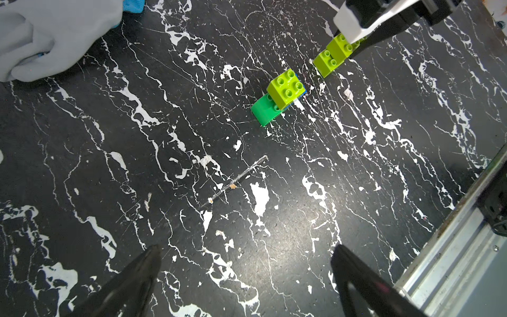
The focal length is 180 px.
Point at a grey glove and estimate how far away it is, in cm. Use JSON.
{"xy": [57, 28], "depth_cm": 19.9}
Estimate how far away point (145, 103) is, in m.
0.232
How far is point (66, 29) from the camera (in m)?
0.200
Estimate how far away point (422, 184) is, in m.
0.294
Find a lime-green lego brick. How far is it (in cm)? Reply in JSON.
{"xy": [286, 88], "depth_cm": 20.6}
